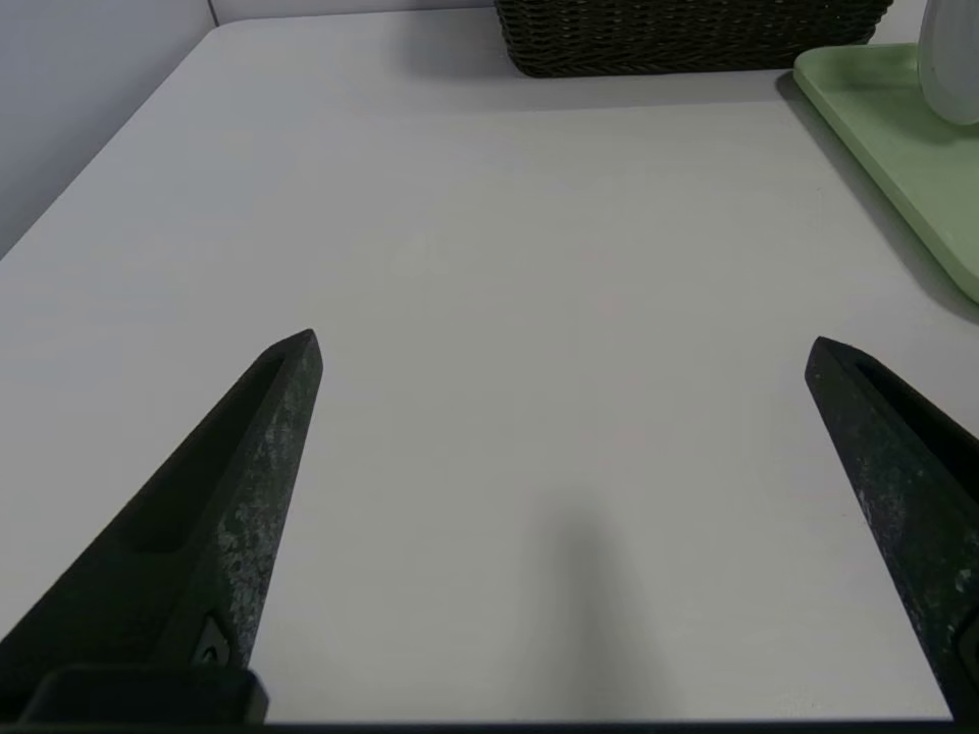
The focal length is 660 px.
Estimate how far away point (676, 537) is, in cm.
19.4
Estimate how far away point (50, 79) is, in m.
0.39
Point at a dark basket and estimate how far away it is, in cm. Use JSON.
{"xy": [570, 37], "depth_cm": 41.3}
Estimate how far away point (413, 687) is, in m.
0.17
